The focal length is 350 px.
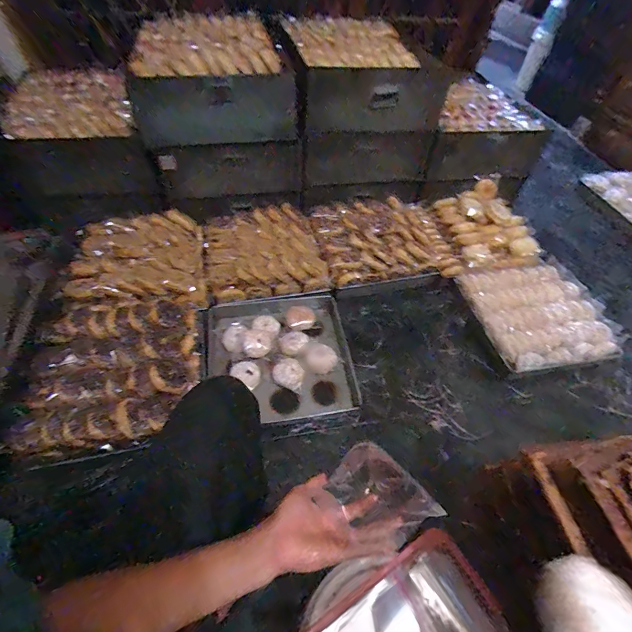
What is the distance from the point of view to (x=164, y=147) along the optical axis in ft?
3.545

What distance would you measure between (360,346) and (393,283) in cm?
27.7

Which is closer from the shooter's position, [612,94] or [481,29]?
[481,29]

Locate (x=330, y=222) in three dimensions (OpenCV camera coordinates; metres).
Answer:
(0.056, -0.363, 1.368)

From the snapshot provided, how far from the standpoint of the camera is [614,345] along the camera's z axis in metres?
1.109

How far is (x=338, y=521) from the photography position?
40.9 centimetres

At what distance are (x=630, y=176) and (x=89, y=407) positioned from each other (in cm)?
253.3

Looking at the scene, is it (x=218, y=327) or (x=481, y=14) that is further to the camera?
(x=481, y=14)

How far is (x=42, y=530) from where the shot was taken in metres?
0.776

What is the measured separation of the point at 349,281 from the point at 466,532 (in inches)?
32.32

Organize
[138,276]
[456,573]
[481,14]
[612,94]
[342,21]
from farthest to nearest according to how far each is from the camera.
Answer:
1. [612,94]
2. [481,14]
3. [342,21]
4. [138,276]
5. [456,573]

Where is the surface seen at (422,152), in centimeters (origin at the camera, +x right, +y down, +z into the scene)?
(43.6, -66.9, 144.8)

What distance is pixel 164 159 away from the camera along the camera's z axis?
3.730ft

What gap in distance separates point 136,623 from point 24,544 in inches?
26.54

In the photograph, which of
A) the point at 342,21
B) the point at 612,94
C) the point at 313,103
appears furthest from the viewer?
the point at 612,94

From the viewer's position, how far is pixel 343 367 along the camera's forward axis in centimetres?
107.5

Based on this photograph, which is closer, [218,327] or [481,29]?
[218,327]

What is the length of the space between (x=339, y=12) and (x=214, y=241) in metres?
1.014

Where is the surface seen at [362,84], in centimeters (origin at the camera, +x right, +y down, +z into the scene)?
(15.9, -79.2, 121.0)

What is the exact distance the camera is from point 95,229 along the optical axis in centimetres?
125.9

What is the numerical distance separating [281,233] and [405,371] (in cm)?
64.7

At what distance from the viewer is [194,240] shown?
1.294 m

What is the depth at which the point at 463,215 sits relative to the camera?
4.253 ft
